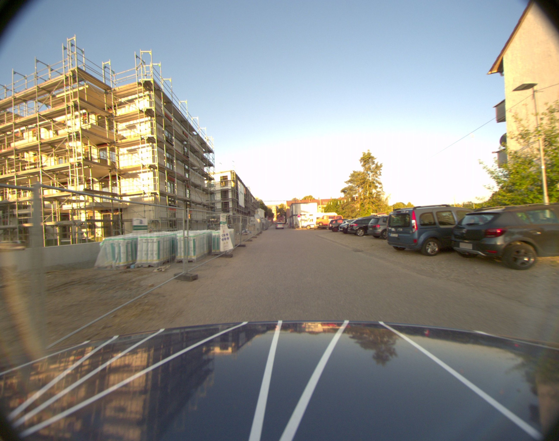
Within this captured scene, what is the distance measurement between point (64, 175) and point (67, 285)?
1564 cm

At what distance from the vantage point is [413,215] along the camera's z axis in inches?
283

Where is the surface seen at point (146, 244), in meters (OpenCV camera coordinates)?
(-4.80, 0.78, 7.01)

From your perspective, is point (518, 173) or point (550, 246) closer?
point (550, 246)

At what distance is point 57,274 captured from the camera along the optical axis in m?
7.20

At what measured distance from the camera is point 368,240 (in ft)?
44.1

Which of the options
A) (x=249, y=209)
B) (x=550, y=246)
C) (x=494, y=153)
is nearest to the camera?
(x=550, y=246)

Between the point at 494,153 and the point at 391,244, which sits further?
the point at 494,153

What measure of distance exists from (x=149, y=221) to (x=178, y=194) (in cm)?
625

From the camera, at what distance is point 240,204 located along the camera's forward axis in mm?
46635

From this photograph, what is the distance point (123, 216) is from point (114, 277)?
12.8 m

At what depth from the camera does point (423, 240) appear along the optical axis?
22.9ft

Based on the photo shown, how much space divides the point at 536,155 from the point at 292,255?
10633mm

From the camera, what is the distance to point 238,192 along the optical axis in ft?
153

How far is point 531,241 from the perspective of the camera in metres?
4.75

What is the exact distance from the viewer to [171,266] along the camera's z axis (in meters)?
7.81

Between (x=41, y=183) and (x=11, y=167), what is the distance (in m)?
4.43

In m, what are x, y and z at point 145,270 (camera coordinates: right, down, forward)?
(-4.78, 1.70, 6.93)

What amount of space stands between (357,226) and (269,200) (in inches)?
1193

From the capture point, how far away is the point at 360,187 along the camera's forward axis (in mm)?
54505

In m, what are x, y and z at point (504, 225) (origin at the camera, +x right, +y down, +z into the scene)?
(5.80, 0.07, 5.07)

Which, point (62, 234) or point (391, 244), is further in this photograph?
point (62, 234)

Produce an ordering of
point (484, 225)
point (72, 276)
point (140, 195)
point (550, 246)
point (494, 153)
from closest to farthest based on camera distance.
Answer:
1. point (550, 246)
2. point (484, 225)
3. point (72, 276)
4. point (494, 153)
5. point (140, 195)
